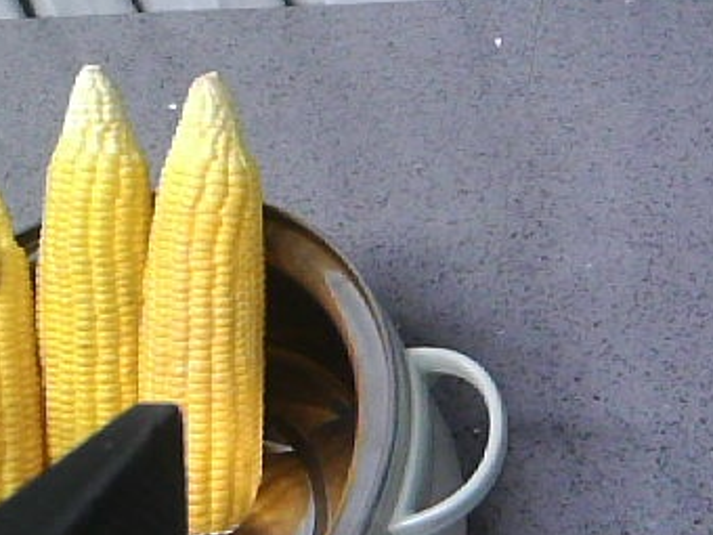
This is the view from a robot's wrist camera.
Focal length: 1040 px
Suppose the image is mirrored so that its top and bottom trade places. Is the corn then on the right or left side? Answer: Left.
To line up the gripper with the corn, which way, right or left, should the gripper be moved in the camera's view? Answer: Left.
